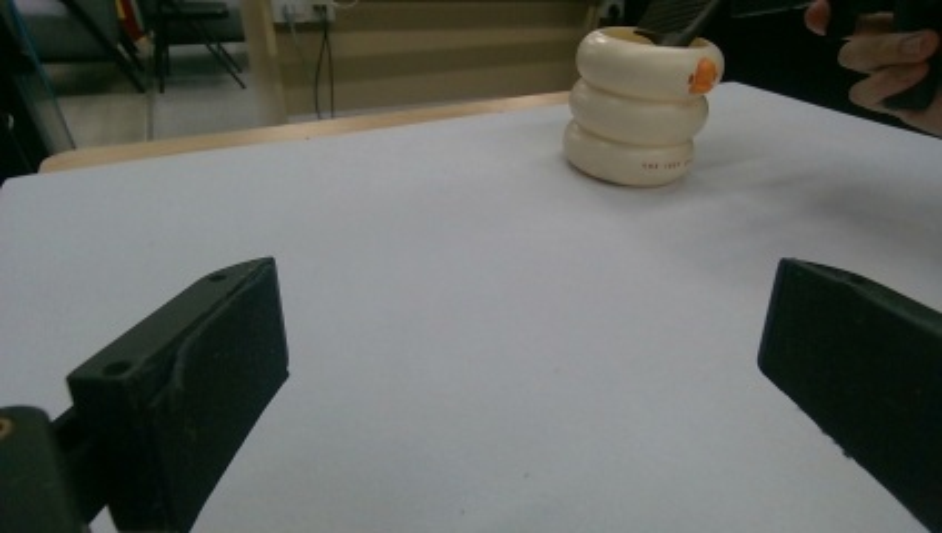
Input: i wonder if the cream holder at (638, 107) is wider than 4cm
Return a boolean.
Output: True
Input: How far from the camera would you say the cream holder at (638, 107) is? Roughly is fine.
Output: About 33cm from the camera.
